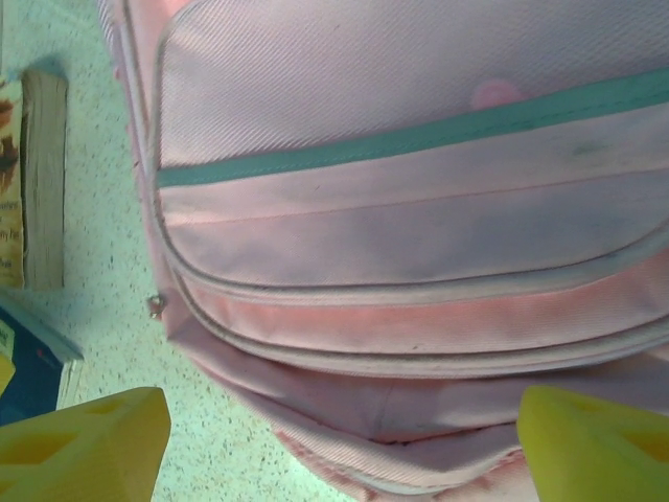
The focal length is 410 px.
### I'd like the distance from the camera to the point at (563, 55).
12.4 centimetres.

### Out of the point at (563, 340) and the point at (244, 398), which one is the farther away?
The point at (244, 398).

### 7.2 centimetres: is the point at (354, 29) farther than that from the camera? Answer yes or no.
Yes.

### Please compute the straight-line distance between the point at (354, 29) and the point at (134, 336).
26.2 centimetres.

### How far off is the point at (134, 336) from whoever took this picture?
30.4 centimetres.

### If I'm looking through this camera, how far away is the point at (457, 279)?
13.7 centimetres.

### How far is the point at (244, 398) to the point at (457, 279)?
10.3 centimetres.

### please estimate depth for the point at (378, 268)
14.9 centimetres.

